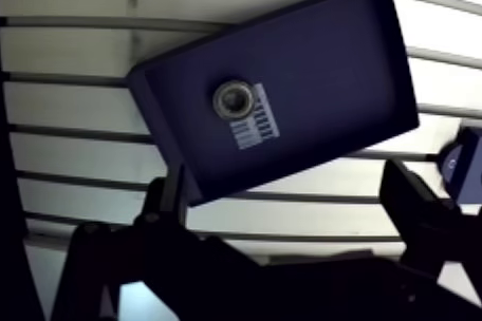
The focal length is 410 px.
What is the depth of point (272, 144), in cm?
34.2
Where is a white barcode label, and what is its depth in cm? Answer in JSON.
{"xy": [255, 130], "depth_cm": 33.7}
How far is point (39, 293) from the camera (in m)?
0.414
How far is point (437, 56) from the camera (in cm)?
32.1
